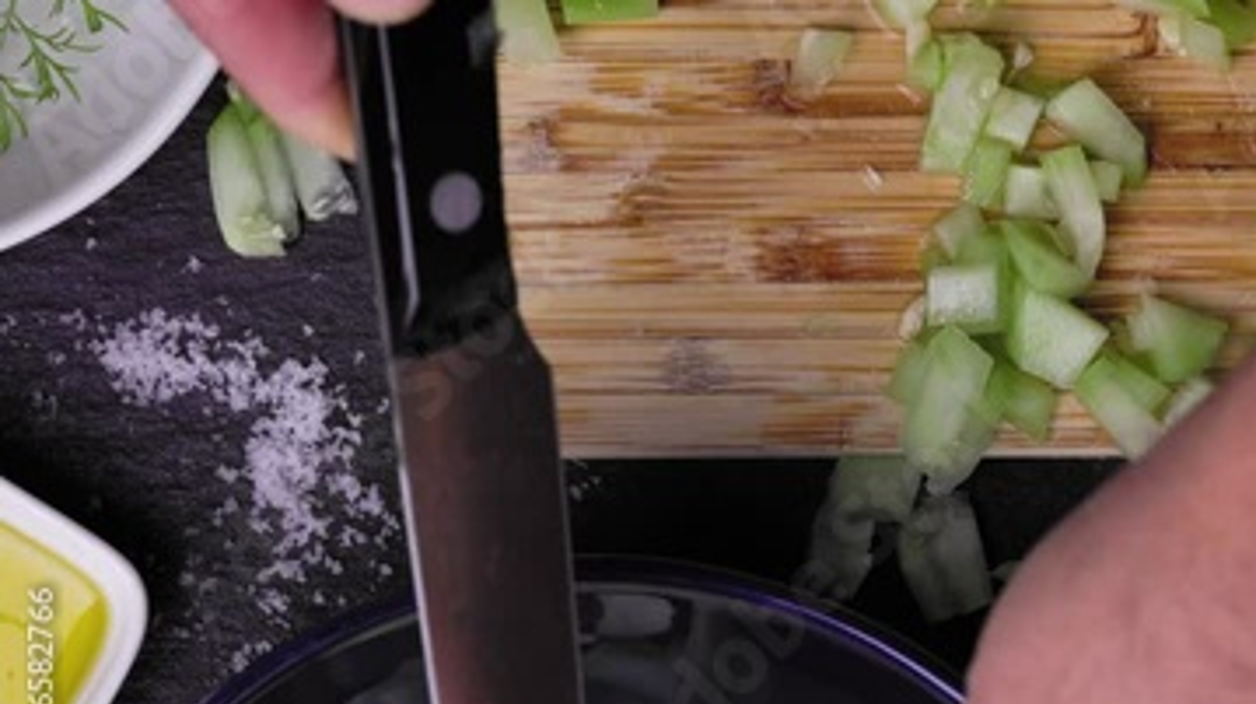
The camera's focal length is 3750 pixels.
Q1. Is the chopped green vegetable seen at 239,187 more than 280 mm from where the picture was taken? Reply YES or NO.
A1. YES

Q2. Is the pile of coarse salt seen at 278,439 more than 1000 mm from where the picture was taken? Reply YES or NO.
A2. NO

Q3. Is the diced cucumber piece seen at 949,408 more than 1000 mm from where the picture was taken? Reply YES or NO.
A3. NO

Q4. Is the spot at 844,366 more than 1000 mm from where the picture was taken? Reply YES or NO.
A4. NO

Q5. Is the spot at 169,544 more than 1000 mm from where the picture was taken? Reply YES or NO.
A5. NO

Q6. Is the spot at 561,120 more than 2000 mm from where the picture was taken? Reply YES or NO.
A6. NO

